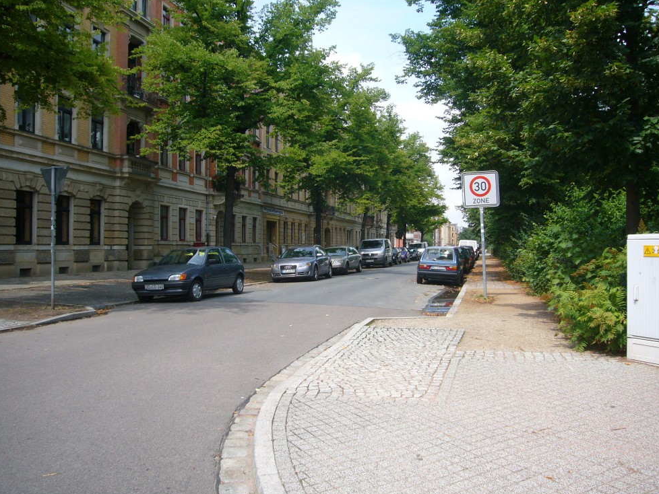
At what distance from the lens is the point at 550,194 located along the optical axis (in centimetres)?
1697

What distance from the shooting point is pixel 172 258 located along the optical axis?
1508 cm

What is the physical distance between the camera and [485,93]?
9.36 m

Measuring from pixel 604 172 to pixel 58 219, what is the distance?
22.5m

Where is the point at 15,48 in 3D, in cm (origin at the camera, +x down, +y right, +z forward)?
(-445, -704, 1169)

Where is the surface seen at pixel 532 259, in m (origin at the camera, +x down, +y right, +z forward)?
(0.32, 5.26, 13.42)

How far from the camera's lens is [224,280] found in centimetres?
1595

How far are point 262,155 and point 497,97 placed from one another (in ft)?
53.3

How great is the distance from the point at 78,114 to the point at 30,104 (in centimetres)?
147

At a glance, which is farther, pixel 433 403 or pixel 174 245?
pixel 174 245

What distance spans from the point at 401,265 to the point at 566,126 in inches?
1377

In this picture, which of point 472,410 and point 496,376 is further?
point 496,376

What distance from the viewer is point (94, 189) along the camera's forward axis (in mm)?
25310

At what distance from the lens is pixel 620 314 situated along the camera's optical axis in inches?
254

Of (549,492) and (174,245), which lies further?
(174,245)

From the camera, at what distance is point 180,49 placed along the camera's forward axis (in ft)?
63.2

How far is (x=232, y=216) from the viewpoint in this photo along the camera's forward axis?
23541mm

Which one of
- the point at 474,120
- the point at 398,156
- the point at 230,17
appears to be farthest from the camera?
the point at 398,156

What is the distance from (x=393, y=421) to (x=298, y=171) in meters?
21.9

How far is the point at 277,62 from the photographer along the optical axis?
75.5 ft

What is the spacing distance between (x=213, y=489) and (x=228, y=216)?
20.6 m

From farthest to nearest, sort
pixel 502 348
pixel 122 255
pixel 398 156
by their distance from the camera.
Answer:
pixel 398 156 → pixel 122 255 → pixel 502 348

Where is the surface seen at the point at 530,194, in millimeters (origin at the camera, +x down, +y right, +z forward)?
(-1788, 6803, 17530)
